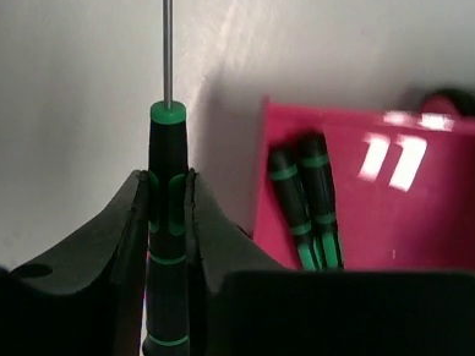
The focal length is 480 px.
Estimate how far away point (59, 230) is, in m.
0.315
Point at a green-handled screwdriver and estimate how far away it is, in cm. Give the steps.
Location: (167, 345)
Opposite edges: (149, 138), (186, 138)
Apparent span = 186 − 149 = 37 px
Actual span ≈ 1.1 cm
Depth = focal length × actual span / apparent span = 480 × 1.1 / 37 = 14.3 cm
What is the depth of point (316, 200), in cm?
26.4
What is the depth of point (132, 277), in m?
0.082
